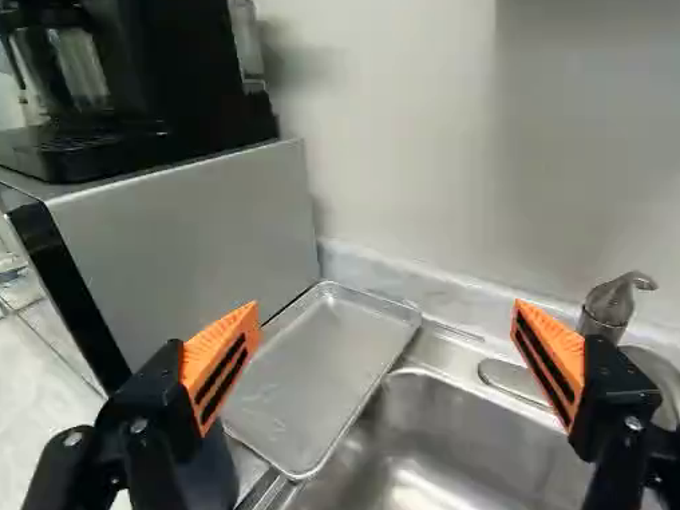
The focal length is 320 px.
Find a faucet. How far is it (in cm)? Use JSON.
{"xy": [599, 309], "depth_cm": 36.8}
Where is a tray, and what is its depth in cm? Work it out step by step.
Location: (331, 347)
Edges: (256, 452), (364, 293)
Size in pixels = √((364 − 256)² + (452 − 293)²) = 192 px
True size ≈ 31.3 cm
Distance from the camera = focal length × true size ÷ size in pixels = 320 × 31.3 ÷ 192 = 52.2 cm
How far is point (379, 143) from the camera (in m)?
0.55
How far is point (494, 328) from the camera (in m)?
0.55
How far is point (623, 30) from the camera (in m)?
0.35
